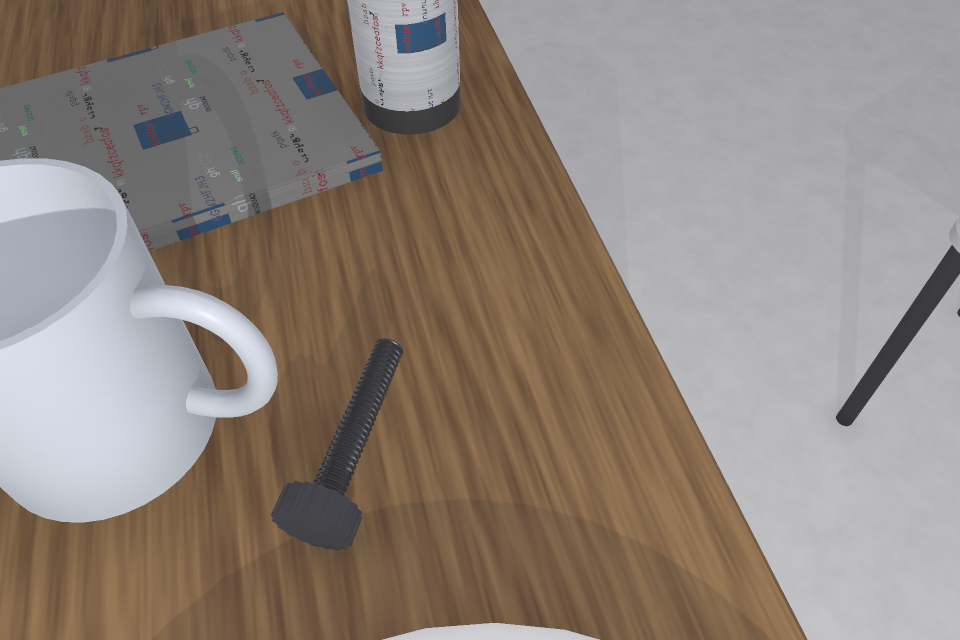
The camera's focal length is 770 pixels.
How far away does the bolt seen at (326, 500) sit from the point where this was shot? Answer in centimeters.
25.2 centimeters
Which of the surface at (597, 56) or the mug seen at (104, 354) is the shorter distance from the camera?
the mug seen at (104, 354)
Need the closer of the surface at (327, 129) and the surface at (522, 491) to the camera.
the surface at (522, 491)
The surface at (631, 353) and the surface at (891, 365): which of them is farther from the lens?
the surface at (891, 365)
